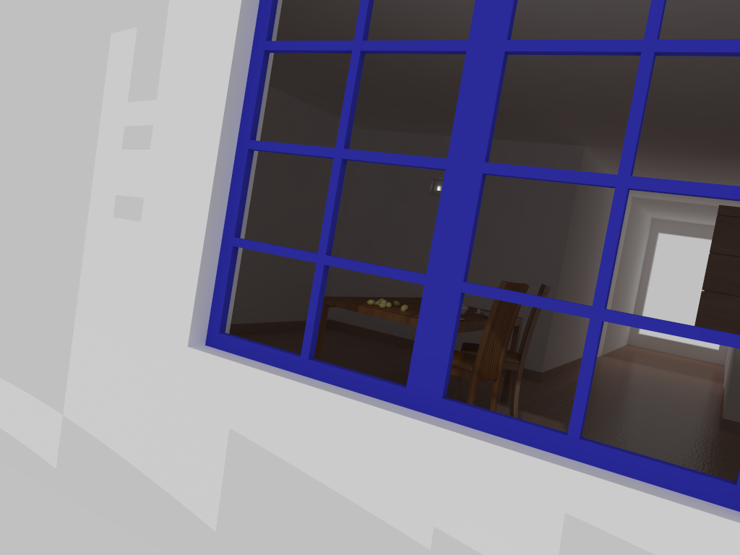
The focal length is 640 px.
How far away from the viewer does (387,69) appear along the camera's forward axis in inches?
196

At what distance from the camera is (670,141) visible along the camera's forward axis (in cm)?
575

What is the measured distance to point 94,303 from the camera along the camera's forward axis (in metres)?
2.43

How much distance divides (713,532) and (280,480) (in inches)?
46.5

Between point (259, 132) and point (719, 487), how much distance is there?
5.82 ft

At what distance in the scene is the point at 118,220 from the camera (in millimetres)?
2376

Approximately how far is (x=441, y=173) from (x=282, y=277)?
7.17 ft

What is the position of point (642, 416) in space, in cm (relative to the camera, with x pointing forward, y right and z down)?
(587, 250, 127)

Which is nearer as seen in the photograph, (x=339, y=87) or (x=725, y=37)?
(x=725, y=37)

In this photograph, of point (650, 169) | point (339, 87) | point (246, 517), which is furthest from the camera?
point (650, 169)

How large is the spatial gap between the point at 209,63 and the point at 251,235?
172 inches

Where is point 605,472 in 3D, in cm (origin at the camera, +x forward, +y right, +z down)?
(157, 58, 48)

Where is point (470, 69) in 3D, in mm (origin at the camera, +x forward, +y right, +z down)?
(1806, 282, -585)

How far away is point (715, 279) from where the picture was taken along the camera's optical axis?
567cm

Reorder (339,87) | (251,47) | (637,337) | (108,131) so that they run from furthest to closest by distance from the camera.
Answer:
(637,337), (339,87), (108,131), (251,47)

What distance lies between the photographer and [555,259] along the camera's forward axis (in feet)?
22.1

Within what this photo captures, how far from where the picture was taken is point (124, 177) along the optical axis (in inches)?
93.2

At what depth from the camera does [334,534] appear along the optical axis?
1875mm

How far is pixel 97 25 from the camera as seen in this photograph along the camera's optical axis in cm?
247

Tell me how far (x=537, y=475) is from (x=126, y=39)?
207cm

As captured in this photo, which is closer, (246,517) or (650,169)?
(246,517)

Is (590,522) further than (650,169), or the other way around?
(650,169)

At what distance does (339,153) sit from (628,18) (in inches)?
82.2
